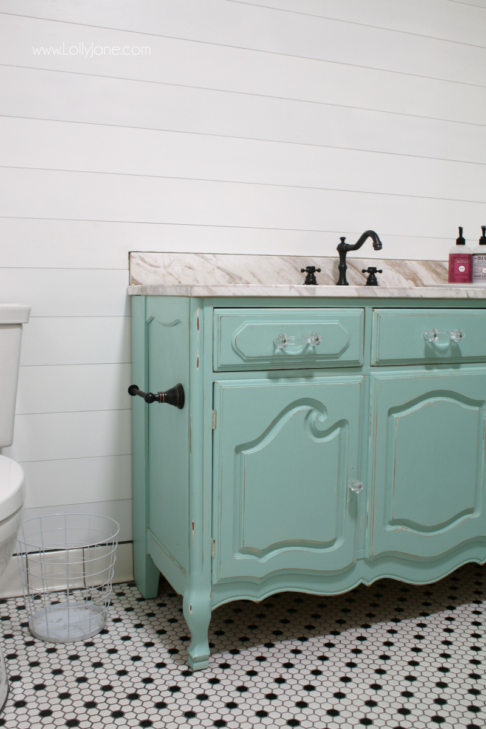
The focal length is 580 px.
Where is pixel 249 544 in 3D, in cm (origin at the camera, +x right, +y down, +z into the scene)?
(2, 40, 129)

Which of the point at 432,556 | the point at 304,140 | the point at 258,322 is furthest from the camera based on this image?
the point at 304,140

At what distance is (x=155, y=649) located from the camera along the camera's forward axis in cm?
138

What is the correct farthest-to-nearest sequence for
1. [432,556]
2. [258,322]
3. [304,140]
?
[304,140] > [432,556] > [258,322]

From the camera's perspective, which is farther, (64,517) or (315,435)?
(64,517)

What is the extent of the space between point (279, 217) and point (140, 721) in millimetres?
1368

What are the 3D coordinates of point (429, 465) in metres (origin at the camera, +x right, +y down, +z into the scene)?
(0.47, 0.25, 1.45)

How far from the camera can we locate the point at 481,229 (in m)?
2.04

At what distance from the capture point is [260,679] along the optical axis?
127 cm

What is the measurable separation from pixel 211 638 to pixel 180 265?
1007 mm

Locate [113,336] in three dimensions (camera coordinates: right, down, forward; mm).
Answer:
(-373, -82, 1665)

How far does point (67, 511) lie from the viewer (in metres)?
1.68

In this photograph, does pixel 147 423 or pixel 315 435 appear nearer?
pixel 315 435

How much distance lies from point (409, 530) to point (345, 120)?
126 centimetres

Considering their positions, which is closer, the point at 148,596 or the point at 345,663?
the point at 345,663

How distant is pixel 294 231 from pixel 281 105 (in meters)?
0.38

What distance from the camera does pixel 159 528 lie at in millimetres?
1519

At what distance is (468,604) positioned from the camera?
64.0 inches

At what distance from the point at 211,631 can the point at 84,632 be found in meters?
0.31

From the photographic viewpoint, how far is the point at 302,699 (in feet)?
3.96

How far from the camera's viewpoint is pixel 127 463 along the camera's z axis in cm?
172

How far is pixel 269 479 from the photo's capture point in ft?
4.25

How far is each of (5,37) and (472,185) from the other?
1.53m
